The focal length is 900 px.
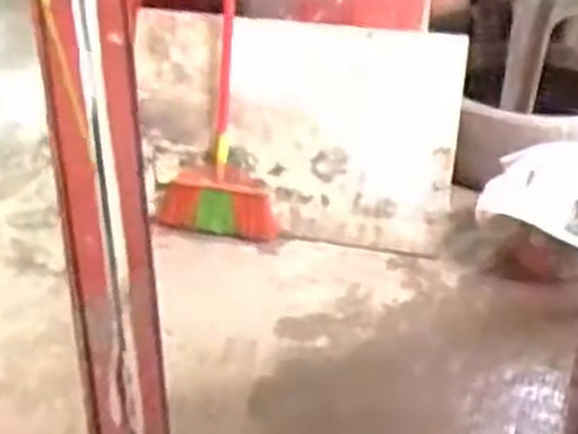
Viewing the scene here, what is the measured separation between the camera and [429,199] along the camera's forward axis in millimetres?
1675

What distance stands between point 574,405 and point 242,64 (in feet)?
3.813

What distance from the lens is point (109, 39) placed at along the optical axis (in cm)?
70.9

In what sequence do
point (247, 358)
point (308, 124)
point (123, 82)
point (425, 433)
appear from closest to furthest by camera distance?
point (123, 82)
point (425, 433)
point (247, 358)
point (308, 124)

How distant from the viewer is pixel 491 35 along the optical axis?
222.0cm

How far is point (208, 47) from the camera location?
1.901 meters

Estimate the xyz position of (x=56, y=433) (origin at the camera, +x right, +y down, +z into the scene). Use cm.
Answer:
(-33.6, 31.3, 132.0)

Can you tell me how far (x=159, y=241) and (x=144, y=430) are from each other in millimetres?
940

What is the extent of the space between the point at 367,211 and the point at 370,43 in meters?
0.323

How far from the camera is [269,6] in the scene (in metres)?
1.802

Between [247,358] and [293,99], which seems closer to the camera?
[247,358]

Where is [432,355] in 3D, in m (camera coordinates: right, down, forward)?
(0.232, 0.223, 1.455)

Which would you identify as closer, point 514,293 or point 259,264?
point 514,293

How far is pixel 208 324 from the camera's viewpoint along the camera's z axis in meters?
1.585

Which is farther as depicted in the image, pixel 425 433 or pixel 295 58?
pixel 295 58

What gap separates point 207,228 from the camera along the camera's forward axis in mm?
1799

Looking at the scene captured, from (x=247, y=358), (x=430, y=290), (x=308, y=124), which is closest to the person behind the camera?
(x=247, y=358)

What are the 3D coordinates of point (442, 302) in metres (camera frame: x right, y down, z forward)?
(0.268, 0.149, 1.573)

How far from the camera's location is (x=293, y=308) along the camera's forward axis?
5.213 feet

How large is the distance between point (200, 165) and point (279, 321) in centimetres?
50.0

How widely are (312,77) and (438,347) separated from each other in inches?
23.53

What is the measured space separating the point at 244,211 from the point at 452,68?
49.3 centimetres

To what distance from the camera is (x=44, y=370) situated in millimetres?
1357
